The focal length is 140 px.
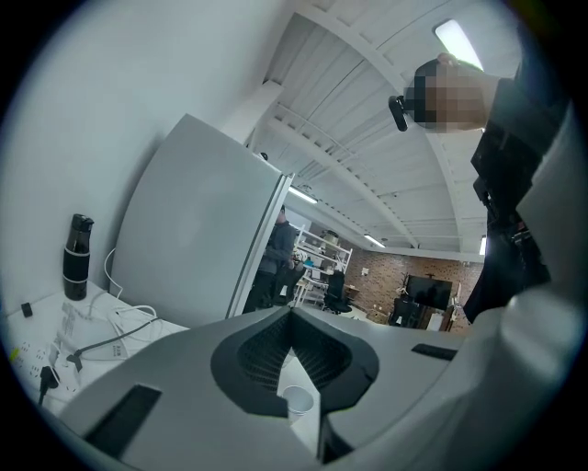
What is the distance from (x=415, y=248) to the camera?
140.70 inches

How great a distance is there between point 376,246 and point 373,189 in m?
2.632

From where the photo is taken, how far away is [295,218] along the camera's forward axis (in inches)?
175.80

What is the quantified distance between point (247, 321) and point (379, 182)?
2989mm

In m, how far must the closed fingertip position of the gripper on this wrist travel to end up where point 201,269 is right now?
0.505

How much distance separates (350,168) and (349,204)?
1.348 meters

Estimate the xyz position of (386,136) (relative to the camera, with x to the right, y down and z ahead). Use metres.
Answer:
(1.071, -1.147, 1.227)

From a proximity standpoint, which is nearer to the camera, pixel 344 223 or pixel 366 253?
pixel 344 223

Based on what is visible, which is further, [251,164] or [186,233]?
[251,164]

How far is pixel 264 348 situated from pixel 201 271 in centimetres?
51.9

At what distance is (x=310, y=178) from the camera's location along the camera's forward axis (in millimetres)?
3033

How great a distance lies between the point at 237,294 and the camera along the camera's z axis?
0.540 metres

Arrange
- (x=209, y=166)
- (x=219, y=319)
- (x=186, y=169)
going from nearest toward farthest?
(x=186, y=169) < (x=209, y=166) < (x=219, y=319)

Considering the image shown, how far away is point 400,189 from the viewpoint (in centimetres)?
220.1

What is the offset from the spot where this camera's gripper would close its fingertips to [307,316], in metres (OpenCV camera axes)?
(0.001, 0.003, -0.022)

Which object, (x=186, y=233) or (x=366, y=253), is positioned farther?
(x=366, y=253)

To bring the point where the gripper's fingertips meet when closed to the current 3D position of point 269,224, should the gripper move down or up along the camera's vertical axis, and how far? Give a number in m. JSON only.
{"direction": "up", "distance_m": 0.099}

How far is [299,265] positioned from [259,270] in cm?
75.7

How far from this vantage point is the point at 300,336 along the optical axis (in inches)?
3.40

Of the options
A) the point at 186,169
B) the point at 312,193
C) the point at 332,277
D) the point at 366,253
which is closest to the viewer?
the point at 186,169

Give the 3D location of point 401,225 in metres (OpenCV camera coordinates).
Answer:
(2.954, -0.264, 3.264)

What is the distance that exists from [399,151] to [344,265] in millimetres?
3255

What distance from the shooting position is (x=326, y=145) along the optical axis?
79.41 inches

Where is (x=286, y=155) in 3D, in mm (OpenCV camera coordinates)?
(-157, -1634, 2580)

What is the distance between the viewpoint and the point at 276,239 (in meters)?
1.521

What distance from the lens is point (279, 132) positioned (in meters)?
1.858

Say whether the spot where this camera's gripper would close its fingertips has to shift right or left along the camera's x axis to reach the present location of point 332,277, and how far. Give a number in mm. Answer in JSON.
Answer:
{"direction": "right", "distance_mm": 911}
